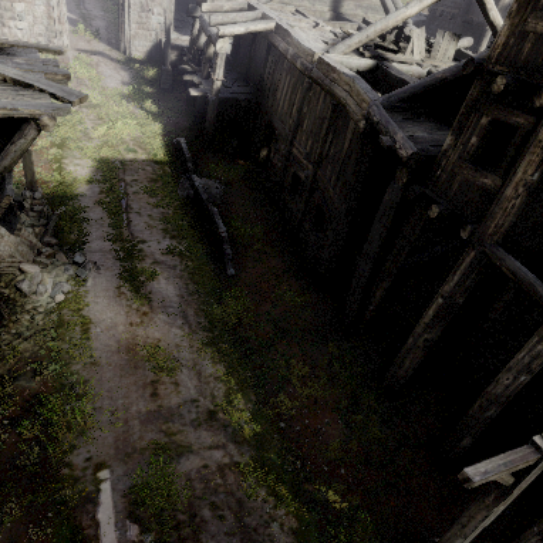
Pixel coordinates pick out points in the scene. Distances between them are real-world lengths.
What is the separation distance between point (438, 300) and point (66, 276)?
10.5m

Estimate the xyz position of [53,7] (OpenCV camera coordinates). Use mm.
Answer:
(-12219, -14510, 26296)

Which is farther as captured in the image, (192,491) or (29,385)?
(29,385)

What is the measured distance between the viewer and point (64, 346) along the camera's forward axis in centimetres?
1160

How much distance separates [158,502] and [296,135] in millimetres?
13661

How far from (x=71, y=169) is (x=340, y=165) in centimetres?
1084

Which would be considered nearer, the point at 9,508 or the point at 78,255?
the point at 9,508

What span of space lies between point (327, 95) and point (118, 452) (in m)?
12.6

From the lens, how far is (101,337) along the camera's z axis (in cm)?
1197

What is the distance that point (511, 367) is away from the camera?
30.2 ft

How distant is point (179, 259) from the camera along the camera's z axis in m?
15.3

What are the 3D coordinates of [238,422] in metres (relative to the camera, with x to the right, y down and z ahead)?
(-0.83, 3.74, 10.79)

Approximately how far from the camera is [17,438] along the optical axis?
9452 mm

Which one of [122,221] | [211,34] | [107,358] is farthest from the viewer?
[211,34]

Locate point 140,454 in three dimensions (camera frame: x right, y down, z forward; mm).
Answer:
(-2929, 4078, 9617)

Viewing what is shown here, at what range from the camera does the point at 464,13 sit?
1119 inches

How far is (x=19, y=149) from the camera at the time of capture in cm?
791

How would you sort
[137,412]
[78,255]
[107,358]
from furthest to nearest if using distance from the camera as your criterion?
[78,255] → [107,358] → [137,412]

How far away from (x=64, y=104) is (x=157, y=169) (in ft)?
38.0

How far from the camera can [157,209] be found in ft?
56.8

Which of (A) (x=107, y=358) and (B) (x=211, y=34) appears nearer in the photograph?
(A) (x=107, y=358)

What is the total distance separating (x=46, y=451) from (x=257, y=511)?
4773 mm

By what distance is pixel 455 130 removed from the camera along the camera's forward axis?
10821mm
